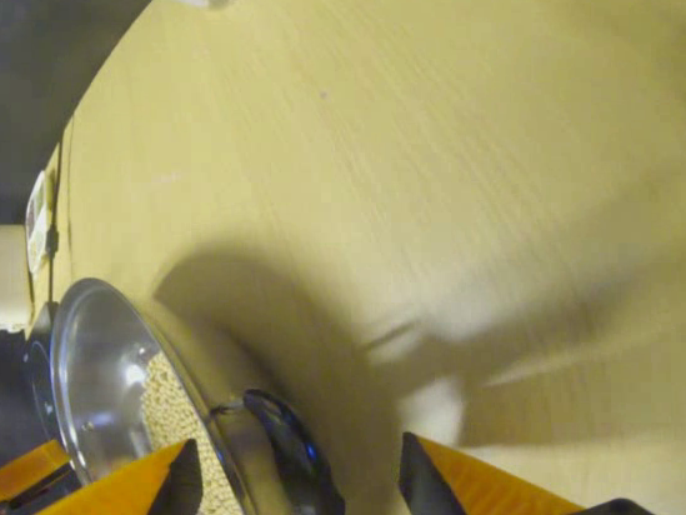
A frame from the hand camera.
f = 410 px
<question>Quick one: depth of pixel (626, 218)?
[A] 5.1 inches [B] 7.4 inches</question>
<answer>A</answer>
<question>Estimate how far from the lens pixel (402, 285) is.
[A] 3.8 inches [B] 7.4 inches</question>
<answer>B</answer>
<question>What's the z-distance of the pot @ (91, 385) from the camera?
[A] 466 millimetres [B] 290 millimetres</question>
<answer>B</answer>
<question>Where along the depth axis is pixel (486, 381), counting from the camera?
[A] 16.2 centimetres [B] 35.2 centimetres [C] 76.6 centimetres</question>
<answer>A</answer>
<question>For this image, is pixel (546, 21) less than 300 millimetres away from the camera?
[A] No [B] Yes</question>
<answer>B</answer>
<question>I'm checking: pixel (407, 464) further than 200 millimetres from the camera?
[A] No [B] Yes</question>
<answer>A</answer>
